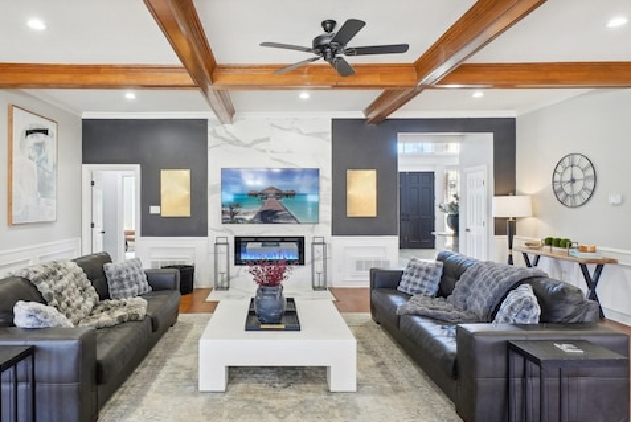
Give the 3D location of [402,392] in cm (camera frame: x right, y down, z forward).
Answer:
(61, 128, 313)

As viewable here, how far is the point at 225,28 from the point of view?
11.9ft

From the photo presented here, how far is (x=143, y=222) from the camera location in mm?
6912

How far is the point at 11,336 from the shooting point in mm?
2330

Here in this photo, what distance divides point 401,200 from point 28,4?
10.8 m

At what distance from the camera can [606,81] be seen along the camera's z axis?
4.95m

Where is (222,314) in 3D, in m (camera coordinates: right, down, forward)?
(-0.81, 0.90, 3.70)

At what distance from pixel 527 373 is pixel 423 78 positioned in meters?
3.09

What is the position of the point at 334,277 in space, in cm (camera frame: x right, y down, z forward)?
(28, 108, 715)

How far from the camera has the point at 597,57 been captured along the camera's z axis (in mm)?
4779

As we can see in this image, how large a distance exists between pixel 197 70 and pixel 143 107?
2823 millimetres

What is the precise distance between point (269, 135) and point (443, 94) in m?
2.67

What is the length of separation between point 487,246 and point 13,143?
7.08 meters

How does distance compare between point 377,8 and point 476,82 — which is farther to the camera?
point 476,82

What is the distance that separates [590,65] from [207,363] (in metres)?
4.91

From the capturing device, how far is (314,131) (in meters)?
7.12

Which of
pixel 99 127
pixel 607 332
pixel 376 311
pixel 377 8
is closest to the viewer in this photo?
pixel 607 332

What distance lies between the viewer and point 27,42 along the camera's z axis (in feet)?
12.4

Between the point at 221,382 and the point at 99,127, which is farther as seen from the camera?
the point at 99,127

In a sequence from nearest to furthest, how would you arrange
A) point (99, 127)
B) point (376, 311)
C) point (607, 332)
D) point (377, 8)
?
point (607, 332) → point (377, 8) → point (376, 311) → point (99, 127)

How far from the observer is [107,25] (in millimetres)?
3482

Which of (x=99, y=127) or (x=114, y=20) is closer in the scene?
(x=114, y=20)

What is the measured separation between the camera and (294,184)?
7070 millimetres
